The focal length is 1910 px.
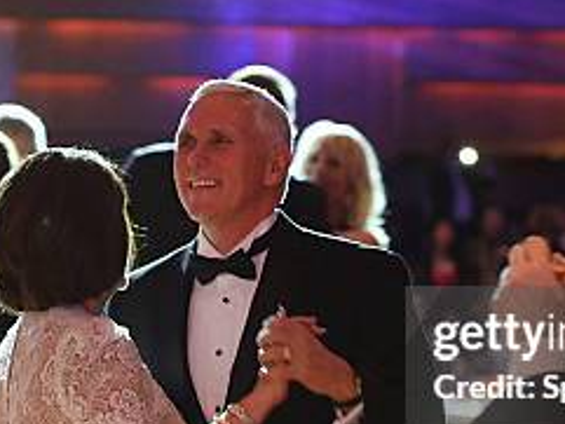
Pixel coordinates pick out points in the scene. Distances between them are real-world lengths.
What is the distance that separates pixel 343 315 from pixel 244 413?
0.45 meters

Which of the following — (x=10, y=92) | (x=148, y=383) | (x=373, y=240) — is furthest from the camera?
(x=10, y=92)

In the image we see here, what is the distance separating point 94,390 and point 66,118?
9.07 m

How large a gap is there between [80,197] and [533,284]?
31.9 inches

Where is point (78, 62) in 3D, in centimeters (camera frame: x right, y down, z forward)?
(-121, -89, 1133)

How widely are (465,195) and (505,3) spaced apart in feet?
4.03

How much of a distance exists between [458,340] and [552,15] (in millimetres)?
9152

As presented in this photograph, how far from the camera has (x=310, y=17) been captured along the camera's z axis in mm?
11448

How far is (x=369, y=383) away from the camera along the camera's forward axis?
2742mm

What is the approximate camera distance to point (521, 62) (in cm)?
1167

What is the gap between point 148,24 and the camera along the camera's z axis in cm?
1141

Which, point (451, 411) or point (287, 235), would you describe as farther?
point (451, 411)

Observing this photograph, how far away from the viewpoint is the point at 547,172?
38.2ft

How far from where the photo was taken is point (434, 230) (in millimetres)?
10380

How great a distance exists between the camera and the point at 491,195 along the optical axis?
11441 millimetres

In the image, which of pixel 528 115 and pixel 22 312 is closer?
pixel 22 312

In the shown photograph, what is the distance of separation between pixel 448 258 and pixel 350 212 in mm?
5021

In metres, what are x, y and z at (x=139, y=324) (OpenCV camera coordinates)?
(-0.22, 0.17, 2.89)

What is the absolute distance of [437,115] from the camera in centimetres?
1165

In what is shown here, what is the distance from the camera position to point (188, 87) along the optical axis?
11467 millimetres

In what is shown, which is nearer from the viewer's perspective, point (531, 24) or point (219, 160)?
point (219, 160)

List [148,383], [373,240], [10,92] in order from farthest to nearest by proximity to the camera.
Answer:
[10,92]
[373,240]
[148,383]

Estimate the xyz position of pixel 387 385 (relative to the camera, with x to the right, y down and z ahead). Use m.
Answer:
(0.15, 0.25, 2.75)
